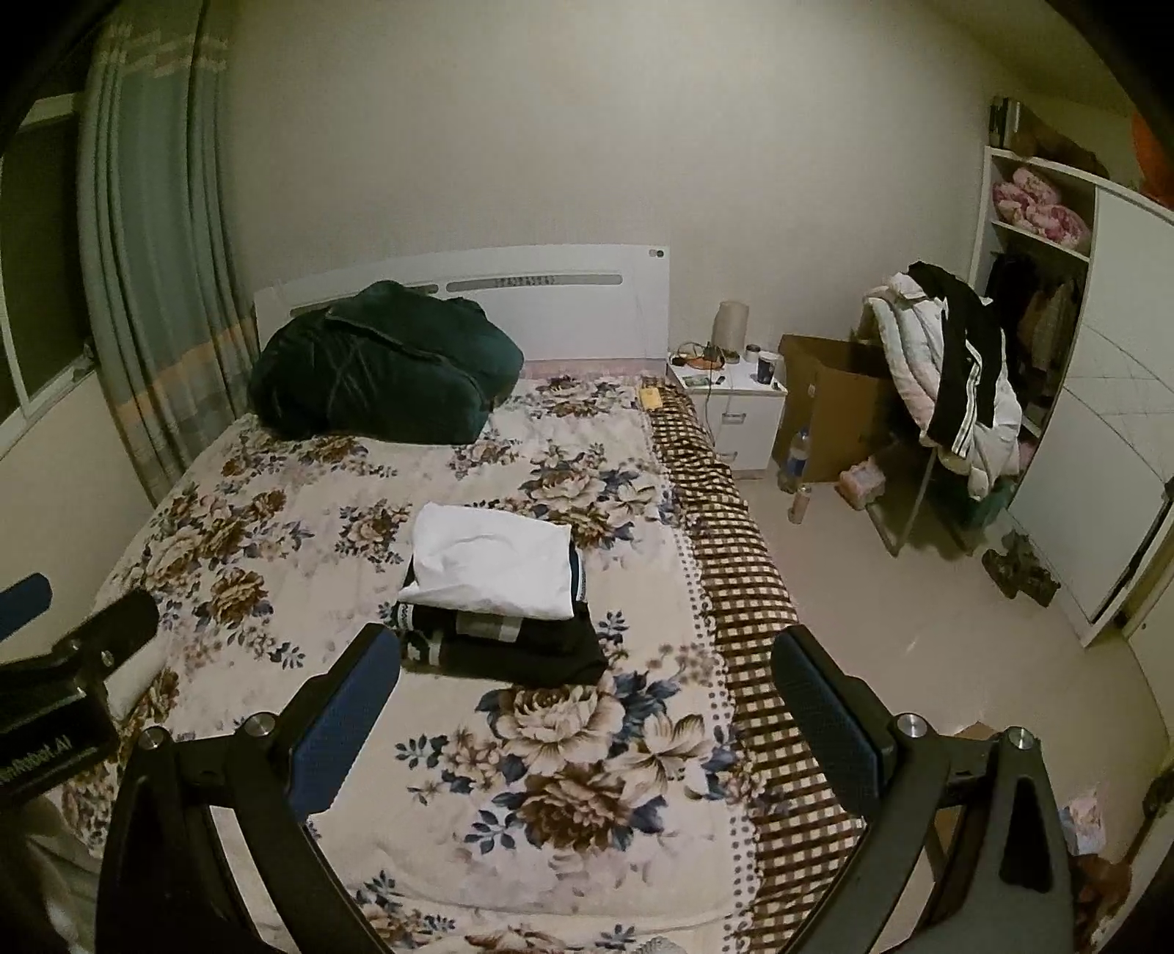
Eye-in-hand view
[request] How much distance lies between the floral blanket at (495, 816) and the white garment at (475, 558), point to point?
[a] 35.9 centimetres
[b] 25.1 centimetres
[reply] a
